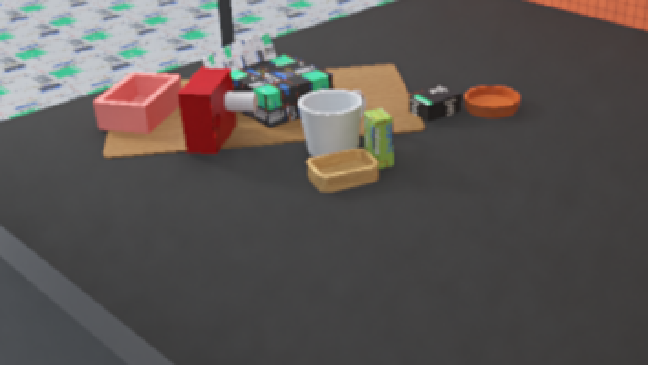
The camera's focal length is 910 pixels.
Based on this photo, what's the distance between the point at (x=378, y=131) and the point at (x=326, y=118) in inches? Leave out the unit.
2.5
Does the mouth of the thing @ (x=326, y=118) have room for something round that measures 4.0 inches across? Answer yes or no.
no
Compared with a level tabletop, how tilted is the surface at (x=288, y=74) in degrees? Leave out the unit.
0
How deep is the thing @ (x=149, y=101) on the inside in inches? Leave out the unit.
1.3
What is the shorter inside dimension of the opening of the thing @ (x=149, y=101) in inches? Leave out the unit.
2.3
